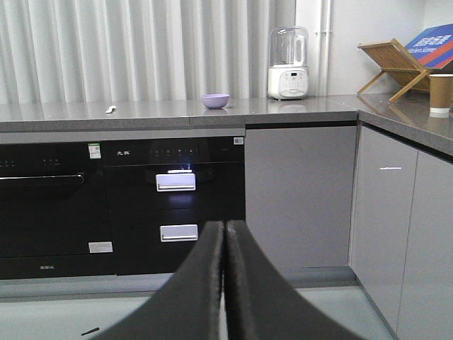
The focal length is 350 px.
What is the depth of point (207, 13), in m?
1.899
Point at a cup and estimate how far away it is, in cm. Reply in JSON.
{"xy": [441, 88], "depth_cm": 118.2}
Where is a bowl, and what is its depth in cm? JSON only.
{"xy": [217, 100], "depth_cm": 153.0}
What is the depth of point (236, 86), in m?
2.018
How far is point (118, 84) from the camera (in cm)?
199.2
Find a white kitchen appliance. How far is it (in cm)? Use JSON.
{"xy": [288, 65], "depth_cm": 179.7}
